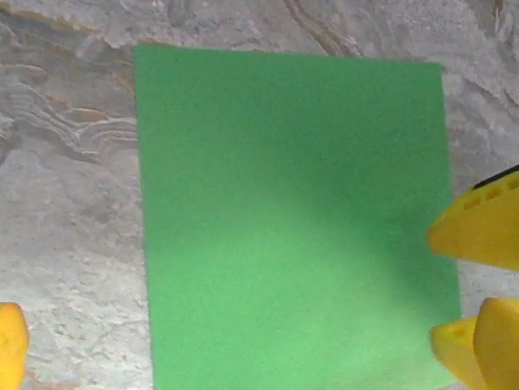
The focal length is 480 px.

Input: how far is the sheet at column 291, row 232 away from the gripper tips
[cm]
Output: Something like 15.1 centimetres.
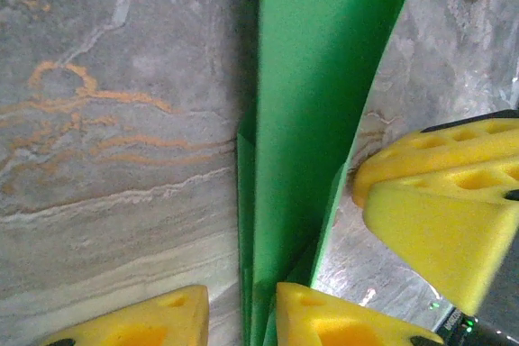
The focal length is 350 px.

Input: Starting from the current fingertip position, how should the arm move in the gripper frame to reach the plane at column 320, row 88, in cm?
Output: 2.2 centimetres to the right, 5.0 centimetres up and 2.8 centimetres forward, relative to the hand.
